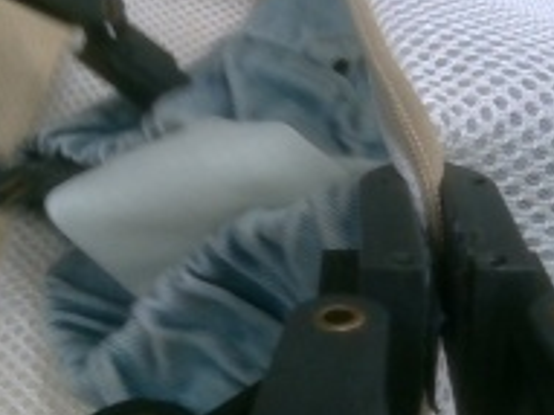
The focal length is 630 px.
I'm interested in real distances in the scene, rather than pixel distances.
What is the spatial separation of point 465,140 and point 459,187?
33mm

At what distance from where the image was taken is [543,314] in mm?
67

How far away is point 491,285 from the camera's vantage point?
0.242 ft

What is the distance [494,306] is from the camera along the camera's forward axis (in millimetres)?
74

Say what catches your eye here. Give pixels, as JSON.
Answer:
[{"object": "pale label", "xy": [169, 195]}, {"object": "blue cloth", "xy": [213, 259]}]

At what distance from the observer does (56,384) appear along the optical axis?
0.19m

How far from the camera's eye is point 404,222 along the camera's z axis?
3.46 inches

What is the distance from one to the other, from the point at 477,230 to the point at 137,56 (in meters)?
0.13

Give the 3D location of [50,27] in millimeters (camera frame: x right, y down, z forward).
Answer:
(-84, -68, 245)

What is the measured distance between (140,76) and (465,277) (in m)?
0.13

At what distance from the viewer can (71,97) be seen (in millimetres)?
221

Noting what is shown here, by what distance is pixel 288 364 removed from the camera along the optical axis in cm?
6.3

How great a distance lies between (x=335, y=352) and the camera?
6.4 centimetres

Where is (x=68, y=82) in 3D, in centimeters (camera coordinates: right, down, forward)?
(-7.1, -4.3, 22.5)
